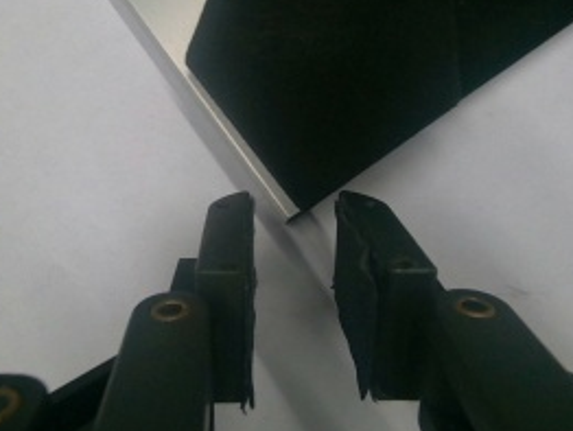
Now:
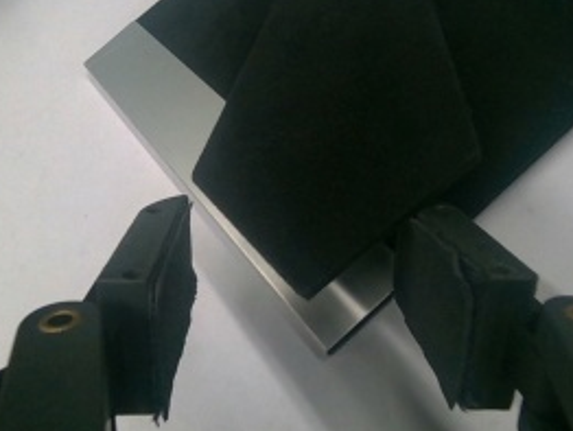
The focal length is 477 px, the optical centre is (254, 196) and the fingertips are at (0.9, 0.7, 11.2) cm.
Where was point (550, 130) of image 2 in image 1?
[525, 40]
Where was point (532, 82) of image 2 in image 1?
out of view
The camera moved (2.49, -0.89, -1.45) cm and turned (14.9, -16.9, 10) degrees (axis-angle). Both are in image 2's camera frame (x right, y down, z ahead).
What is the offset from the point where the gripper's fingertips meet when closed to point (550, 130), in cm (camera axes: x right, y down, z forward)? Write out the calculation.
Match in image 1: (525, 40)
Lens distortion: small
Without the rotation = (525, 40) rotated by (-14.9, 16.9, -10) degrees = (696, 85)
Parallax in x = 696 − 550 = 146 px
Pixels from centre = 696 − 254 = 442 px
Depth = (focal length × move right − pixels from centre × move ahead) / parallax = (477 × 2.49 − 442 × (-1.45)) / 146 = (1187.73 − (-640.9)) / 146 = 1828.63 / 146 = 12.5 cm
Right of the camera = (x − centre x) × depth / focal length = (550 − 254) × 12.5 / 477 = 7.8 cm
Down from the camera = (y − centre y) × depth / focal length = (130 − 196) × 12.5 / 477 = -1.7 cm
Offset = (right, down, depth) − fingertips = (7.8, -1.7, 12.5) − (0.9, 0.7, 11.2) = (6.9, -2.4, 1.3) cm
Is that point where the fingertips would close? no
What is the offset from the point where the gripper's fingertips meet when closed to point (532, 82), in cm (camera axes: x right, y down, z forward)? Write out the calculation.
Match in image 1: out of view, so can't triangulate
Depth ≈ 13.3 cm
Right of the camera = (x − centre x) × depth / focal length = (532 − 254) × 13.3 / 477 = 7.8 cm
Down from the camera = (y − centre y) × depth / focal length = (82 − 196) × 13.3 / 477 = -3.2 cm
Offset = (right, down, depth) − fingertips = (7.8, -3.2, 13.3) − (0.9, 0.7, 11.2) = (6.9, -3.9, 2.1) cm
Is that point where the fingertips would close? no
